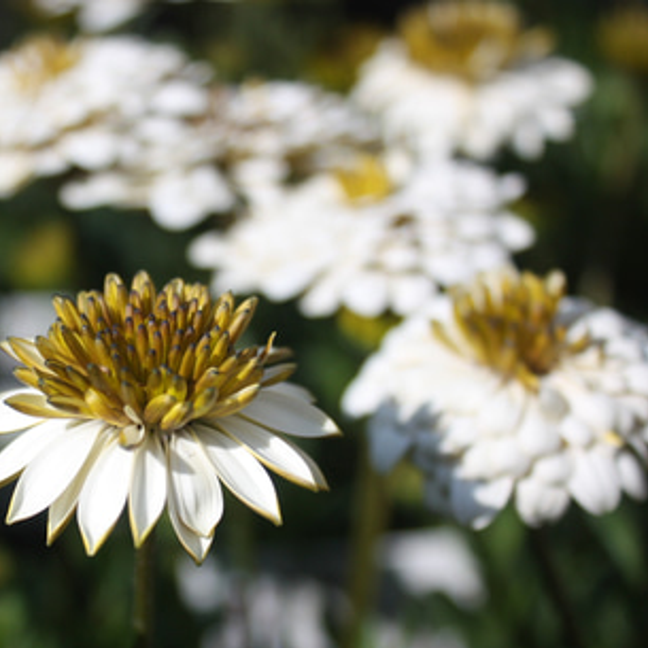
> Pick the farther one: the flower in focus at x=149, y=417 or the surface at x=476, y=619.
The surface at x=476, y=619.
> Which has the larger distance to the camera, the surface at x=290, y=211 or the yellow-brown disc florets at x=145, y=357?
The surface at x=290, y=211.
> depth from camera for the surface at x=636, y=561
9.7 in.
> Could you estimate how far the surface at x=75, y=481 is from the camera?
6.1 in.
> Q: distance between the surface at x=476, y=619 and the yellow-brown disc florets at x=145, y=357?
4.8 in.
> How far is the surface at x=75, y=481 located from the flower in focus at x=149, y=417?
0.4 in.
> distance from the surface at x=290, y=211 to the surface at x=636, y=561?
3.4 in.
